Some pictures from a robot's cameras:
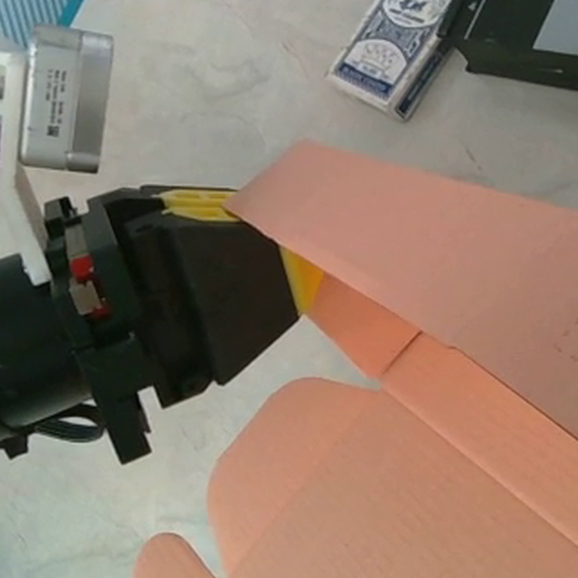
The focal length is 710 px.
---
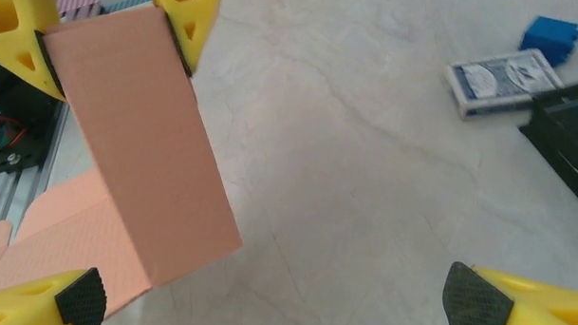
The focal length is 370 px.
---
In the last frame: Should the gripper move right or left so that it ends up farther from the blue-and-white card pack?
left

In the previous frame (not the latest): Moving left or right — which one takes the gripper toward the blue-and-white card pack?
right

